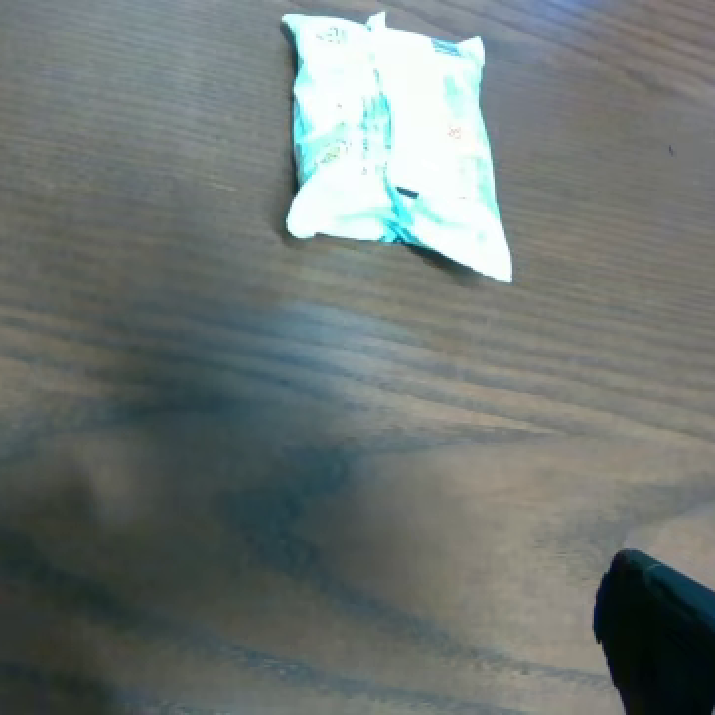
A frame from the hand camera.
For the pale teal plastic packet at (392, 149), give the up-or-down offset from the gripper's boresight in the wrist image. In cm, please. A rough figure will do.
up: 4 centimetres
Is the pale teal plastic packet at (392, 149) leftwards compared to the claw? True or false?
false
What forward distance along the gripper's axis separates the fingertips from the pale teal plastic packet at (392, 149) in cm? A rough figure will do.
18 centimetres
